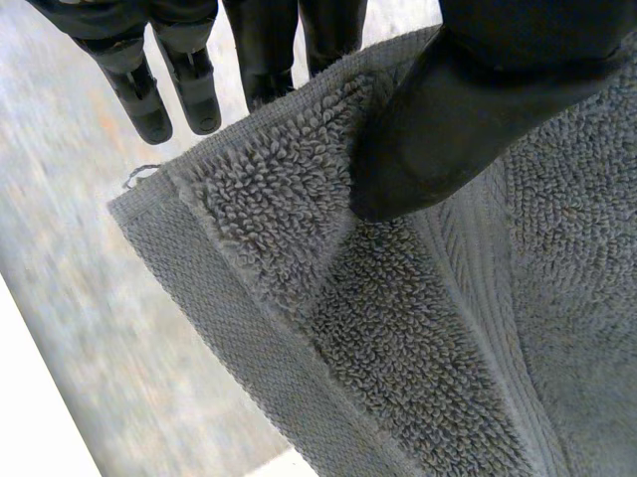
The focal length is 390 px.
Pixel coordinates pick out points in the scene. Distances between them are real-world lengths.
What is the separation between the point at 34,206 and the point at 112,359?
0.25 meters

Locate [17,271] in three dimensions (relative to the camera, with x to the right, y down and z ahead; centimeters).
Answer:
(-43.8, 4.4, 56.1)

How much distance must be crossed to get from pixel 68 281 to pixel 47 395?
162mm

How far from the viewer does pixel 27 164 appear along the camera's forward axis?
0.57 meters

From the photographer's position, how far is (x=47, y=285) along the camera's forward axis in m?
0.57

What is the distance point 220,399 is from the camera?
0.60m

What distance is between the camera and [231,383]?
61.1 centimetres

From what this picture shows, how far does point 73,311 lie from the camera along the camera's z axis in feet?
1.88

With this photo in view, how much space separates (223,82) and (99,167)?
0.24 m

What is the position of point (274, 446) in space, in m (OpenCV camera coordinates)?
(-0.071, 0.324, 0.613)

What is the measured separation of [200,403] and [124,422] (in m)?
0.11

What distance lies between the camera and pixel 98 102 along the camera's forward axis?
0.60m

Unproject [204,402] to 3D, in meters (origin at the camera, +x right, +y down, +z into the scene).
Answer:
(-0.177, 0.248, 0.598)

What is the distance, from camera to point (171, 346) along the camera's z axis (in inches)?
23.46

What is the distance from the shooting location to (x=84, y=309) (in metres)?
0.57

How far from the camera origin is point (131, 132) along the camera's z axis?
0.61 m

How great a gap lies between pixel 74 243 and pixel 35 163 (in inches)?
5.20

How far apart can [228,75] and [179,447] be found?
23.22 inches
